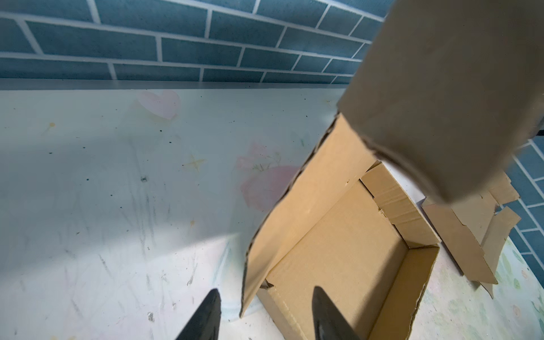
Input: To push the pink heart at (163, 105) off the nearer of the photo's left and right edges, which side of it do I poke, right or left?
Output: Right.
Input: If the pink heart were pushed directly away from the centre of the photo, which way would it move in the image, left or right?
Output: Left.
